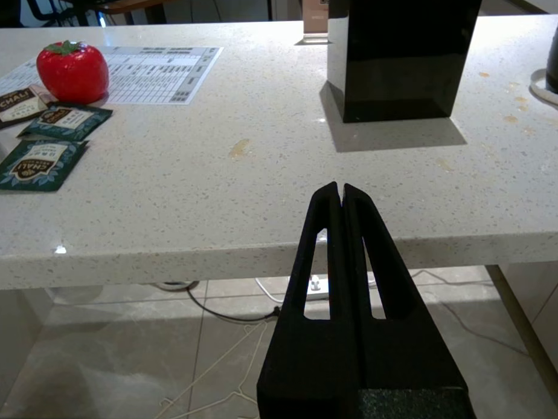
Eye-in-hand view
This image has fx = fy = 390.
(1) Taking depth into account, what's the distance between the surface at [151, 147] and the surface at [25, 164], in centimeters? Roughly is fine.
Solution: 12 centimeters
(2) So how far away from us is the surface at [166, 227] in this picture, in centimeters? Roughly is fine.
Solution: 34 centimeters
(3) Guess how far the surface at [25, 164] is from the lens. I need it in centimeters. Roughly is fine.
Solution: 41 centimeters
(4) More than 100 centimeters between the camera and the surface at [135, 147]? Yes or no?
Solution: No
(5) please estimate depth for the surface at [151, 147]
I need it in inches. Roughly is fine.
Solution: 17 inches
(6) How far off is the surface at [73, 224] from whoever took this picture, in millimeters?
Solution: 350 millimeters
